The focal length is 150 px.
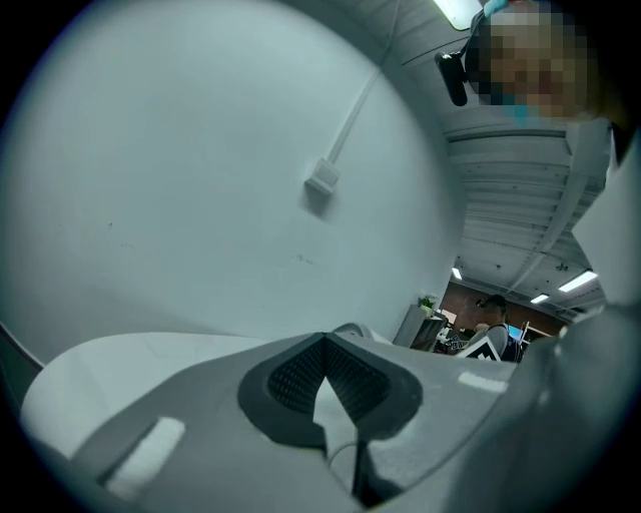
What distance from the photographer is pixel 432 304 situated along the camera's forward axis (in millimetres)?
834

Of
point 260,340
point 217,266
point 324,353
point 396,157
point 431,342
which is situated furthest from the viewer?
point 431,342

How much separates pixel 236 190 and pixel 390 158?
60.1 cm

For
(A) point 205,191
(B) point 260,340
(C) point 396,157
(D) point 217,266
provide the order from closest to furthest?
(A) point 205,191
(D) point 217,266
(B) point 260,340
(C) point 396,157

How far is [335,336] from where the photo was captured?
3.87 inches

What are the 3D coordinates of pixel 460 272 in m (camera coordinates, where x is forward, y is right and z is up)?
(2.516, 2.922, -0.337)

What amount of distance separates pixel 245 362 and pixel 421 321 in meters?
1.034

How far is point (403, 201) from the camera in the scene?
2.076 feet

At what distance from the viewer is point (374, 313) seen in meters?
0.684

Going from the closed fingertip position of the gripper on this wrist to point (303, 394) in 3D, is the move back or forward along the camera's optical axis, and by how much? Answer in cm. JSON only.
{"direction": "back", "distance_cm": 3.5}

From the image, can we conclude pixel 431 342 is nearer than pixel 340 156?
No

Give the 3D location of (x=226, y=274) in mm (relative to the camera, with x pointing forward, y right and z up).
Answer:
(352, -244, -46)

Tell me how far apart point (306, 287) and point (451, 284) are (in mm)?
3944

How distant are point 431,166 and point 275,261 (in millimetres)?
1017

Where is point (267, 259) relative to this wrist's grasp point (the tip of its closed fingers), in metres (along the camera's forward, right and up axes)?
(0.290, -0.154, 0.045)

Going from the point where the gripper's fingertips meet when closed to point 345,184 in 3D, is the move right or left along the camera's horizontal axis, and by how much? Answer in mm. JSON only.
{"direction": "right", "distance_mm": 70}

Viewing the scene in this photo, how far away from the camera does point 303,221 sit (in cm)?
42.9

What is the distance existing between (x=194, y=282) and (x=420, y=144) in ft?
3.764

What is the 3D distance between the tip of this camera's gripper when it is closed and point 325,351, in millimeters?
20

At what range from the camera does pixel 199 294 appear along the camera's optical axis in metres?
0.322

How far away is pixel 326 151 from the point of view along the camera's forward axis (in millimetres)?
411

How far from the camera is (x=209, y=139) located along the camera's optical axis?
25.4cm

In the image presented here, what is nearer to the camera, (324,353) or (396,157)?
(324,353)

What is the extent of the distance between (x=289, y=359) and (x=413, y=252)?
860 mm

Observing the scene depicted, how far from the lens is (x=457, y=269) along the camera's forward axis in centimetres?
253.9

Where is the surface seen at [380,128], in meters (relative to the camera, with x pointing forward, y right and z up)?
(0.490, 0.242, 0.525)

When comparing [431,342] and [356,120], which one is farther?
[431,342]
